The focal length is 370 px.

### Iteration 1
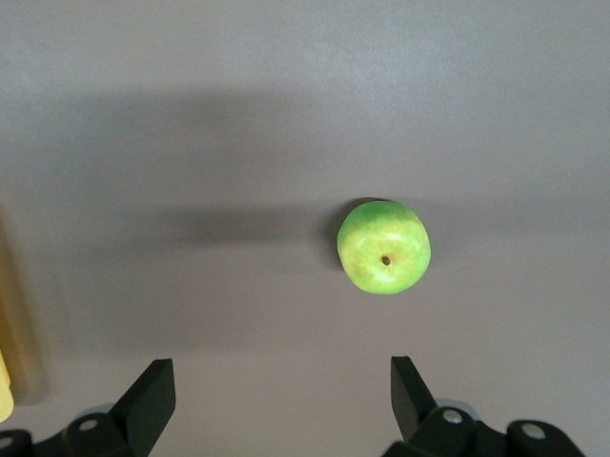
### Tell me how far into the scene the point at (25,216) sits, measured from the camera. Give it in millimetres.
349 mm.


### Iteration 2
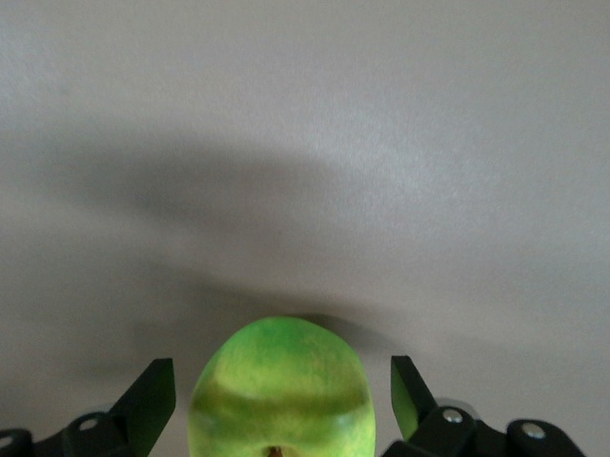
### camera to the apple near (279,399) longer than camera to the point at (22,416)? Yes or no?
No.

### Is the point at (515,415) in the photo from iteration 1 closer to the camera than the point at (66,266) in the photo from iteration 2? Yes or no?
No.

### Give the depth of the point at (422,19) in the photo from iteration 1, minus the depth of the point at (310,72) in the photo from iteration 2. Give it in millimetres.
124 mm.

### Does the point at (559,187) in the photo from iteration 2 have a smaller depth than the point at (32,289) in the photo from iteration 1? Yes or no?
Yes.

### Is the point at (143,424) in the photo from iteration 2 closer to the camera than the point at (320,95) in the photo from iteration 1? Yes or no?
Yes.

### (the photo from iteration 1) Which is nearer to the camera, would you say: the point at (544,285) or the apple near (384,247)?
The apple near (384,247).

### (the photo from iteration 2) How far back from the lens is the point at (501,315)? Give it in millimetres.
198 mm.

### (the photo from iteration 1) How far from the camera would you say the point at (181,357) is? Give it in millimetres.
414 mm.

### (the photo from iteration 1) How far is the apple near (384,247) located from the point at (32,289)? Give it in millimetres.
359 mm.

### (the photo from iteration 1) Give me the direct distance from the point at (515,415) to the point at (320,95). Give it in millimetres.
453 mm.

